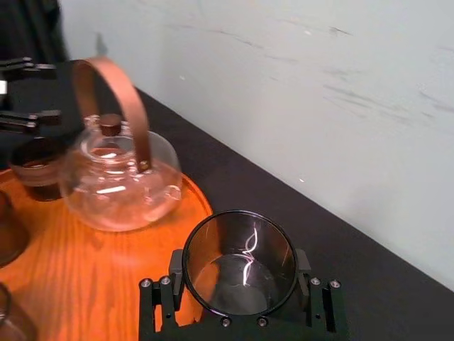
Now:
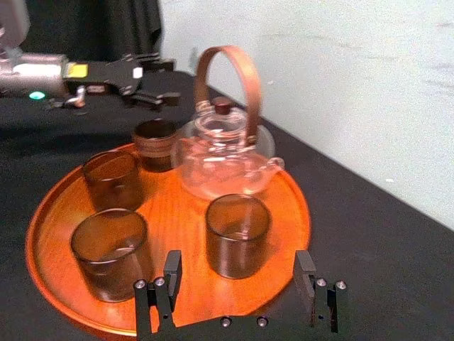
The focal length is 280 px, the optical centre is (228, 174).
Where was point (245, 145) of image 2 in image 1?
[138, 171]
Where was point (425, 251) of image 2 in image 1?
[333, 257]
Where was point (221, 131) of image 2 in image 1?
[111, 156]
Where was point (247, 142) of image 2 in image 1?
[139, 168]
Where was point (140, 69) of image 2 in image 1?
[3, 82]
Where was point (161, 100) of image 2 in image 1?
[35, 122]
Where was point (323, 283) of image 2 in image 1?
on the gripper
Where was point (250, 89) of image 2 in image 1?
[130, 113]
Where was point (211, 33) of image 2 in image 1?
[113, 18]
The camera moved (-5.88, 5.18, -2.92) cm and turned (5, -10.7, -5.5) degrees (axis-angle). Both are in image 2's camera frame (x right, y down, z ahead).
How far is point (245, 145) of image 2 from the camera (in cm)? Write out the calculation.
Match in image 1: (138, 171)
Lens distortion: small
With the camera's turn undone = (138, 171) rotated by (-5, 10.7, 5.5) degrees = (192, 189)
Disparity in x = 192 - 245 = -53 px
Pixels from centre = 192 - 228 = -36 px
Depth = (focal length × move right - pixels from centre × move ahead) / disparity = (280 × (-5.88) - (-36) × (-2.92)) / (-53) = (-1646.4 - 105.12) / (-53) = -1751.52 / (-53) = 33.0 cm
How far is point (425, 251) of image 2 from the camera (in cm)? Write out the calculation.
Match in image 1: (333, 257)
Lens distortion: small
With the camera's turn undone = (333, 257) rotated by (-5, 10.7, 5.5) degrees = (392, 308)
Disparity in y = 308 - 251 = 57 px
Pixels from centre = 308 - 174 = 134 px
Depth = (focal length × move down - pixels from centre × move ahead) / disparity = (280 × 5.18 - 134 × (-2.92)) / 57 = (1450.4 - (-391.28)) / 57 = 1841.68 / 57 = 32.3 cm
